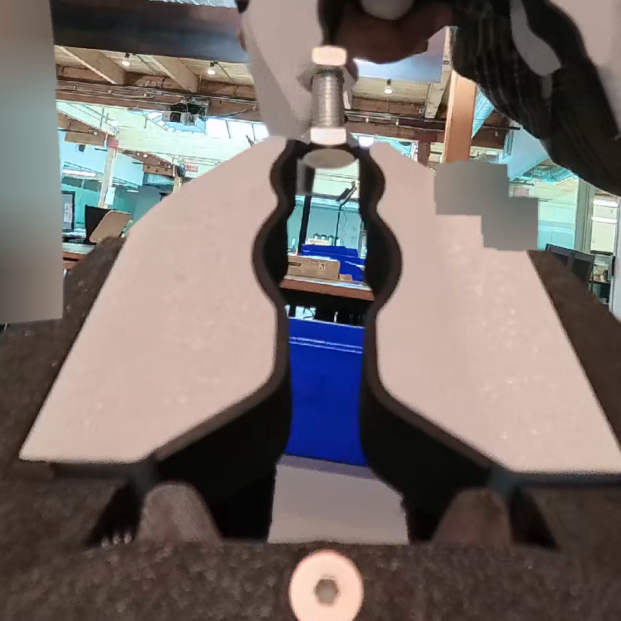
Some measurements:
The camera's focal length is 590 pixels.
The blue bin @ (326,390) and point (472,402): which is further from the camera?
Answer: I'd go with the blue bin @ (326,390).
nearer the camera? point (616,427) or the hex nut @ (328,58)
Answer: It's point (616,427).
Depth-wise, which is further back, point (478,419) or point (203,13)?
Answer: Point (203,13).
